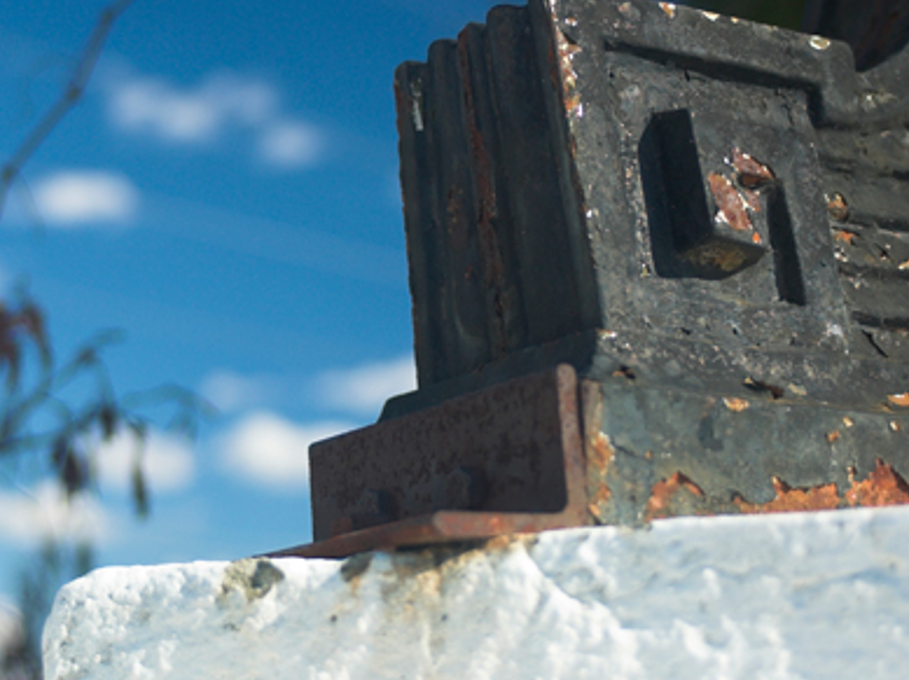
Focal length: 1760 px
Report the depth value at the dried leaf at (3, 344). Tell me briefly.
Around 87.9 cm.
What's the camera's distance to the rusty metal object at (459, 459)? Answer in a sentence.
Its depth is about 47.1 cm.
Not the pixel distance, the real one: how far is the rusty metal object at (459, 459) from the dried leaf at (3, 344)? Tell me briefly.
roughly 45.1 cm
